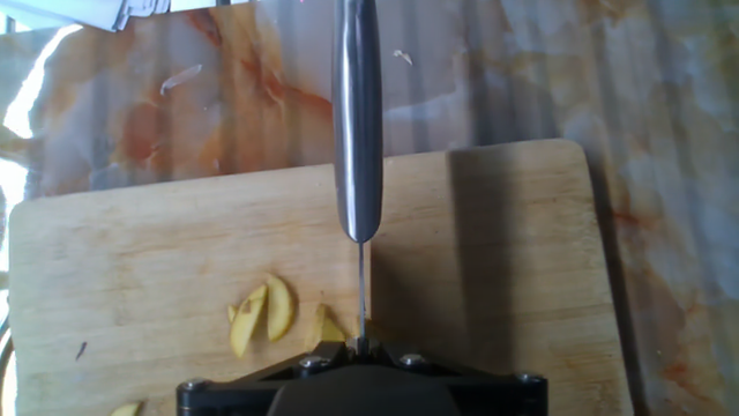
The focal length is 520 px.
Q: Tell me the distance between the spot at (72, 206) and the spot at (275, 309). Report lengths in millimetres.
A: 133mm.
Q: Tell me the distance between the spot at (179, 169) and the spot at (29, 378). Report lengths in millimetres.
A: 141mm.
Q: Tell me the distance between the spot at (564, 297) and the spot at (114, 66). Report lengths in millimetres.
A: 308mm.
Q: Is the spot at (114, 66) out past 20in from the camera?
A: No.
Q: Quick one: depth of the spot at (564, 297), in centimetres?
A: 28.9cm.
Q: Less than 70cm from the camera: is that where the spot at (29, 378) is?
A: Yes.
